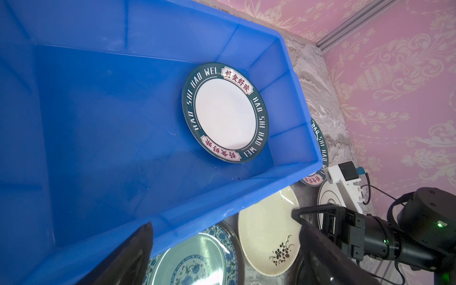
Is it false that the blue plastic bin at (106, 165) sits left of the photo's centre? -> no
Suppose the picture is shown in a mirror. Does the blue plastic bin at (106, 165) then appear on the left? -> no
